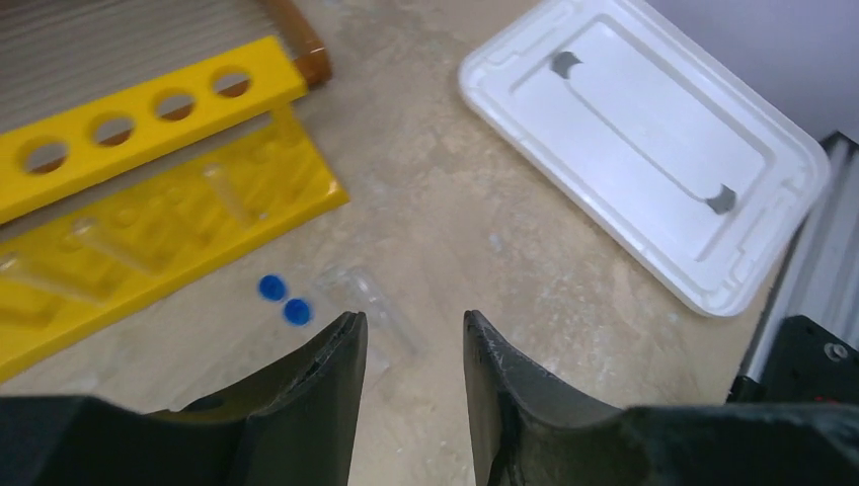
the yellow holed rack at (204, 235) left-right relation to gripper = left
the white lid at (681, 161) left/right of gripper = right
